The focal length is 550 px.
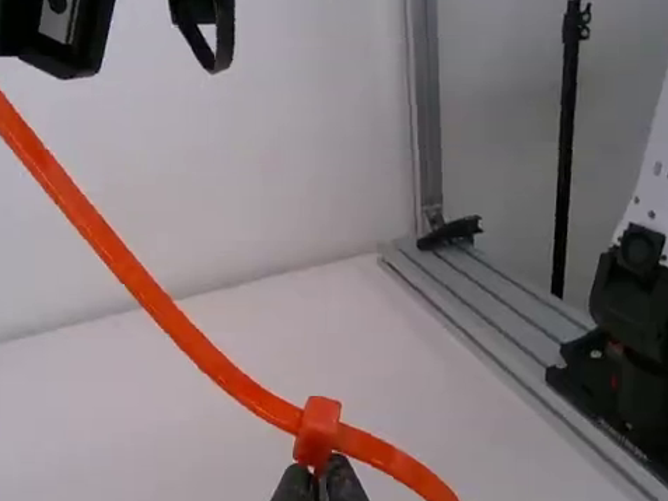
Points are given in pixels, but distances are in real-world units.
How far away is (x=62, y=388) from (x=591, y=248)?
94.5cm

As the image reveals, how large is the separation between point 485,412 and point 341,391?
0.15 metres

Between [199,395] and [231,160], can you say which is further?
[231,160]

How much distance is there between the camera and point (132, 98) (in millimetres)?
755

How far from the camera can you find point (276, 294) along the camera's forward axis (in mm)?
837

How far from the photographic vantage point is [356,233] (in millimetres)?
928

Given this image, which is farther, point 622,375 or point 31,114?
point 31,114

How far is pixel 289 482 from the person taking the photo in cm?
7.9

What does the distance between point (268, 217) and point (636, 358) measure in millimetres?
581

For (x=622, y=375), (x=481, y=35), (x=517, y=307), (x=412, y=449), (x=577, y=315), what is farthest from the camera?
(x=481, y=35)

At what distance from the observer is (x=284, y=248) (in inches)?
35.33

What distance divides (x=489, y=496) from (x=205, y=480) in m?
0.26

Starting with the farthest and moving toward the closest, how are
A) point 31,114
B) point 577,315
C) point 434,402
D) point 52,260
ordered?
point 52,260 → point 31,114 → point 577,315 → point 434,402

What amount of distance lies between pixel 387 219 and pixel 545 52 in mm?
360

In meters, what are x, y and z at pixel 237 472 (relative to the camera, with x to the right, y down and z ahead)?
(-0.091, 0.209, 0.499)

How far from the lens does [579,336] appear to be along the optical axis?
0.58m

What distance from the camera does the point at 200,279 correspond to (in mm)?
870

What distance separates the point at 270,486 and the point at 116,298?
1.571 ft

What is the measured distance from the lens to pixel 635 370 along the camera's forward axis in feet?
1.36

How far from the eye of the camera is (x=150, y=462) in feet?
1.72

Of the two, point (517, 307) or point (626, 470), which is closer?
point (626, 470)

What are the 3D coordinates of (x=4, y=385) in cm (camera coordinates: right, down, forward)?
(-43.1, 17.7, 68.6)

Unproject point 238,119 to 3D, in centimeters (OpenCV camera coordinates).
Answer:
(-14.0, -19.0, 81.0)
